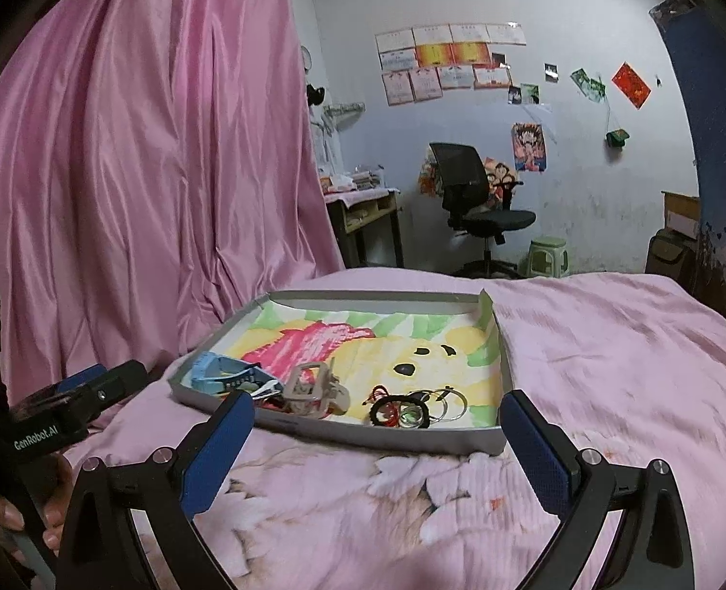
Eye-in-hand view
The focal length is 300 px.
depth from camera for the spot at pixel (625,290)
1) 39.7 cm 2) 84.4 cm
1)
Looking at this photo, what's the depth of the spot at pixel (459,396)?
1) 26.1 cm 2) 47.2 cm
1)
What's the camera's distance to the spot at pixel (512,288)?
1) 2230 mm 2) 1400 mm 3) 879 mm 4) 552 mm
4)
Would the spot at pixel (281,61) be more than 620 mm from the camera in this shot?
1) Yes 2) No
1)
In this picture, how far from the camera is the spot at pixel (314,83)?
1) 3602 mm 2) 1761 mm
2)
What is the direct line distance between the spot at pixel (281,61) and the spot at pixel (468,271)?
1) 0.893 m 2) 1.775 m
2)
